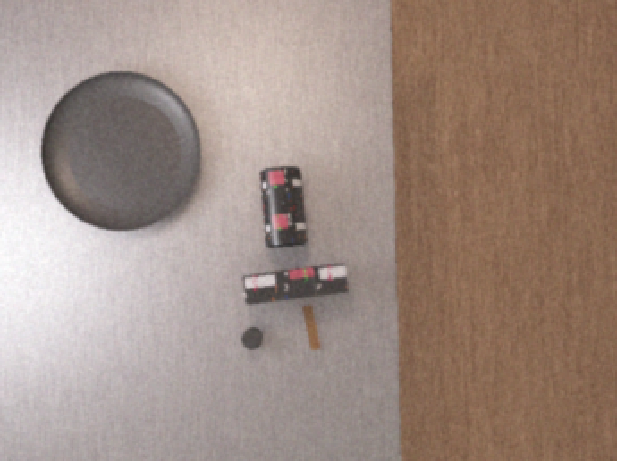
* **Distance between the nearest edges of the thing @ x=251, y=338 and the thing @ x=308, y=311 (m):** 0.07
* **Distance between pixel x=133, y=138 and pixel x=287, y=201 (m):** 0.28
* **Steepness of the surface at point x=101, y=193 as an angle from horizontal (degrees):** 1
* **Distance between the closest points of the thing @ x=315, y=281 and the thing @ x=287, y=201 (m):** 0.04
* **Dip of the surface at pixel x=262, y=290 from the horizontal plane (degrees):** 0
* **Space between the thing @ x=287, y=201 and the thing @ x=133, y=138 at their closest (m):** 0.10
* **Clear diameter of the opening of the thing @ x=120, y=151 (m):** 0.25
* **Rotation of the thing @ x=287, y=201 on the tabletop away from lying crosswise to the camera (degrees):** 85
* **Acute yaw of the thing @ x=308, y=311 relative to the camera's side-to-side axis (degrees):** 78
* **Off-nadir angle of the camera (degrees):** 3
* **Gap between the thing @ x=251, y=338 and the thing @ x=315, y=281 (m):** 0.04
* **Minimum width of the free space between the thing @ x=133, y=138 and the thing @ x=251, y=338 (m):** 0.22
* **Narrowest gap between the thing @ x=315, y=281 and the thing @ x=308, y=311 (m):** 0.02
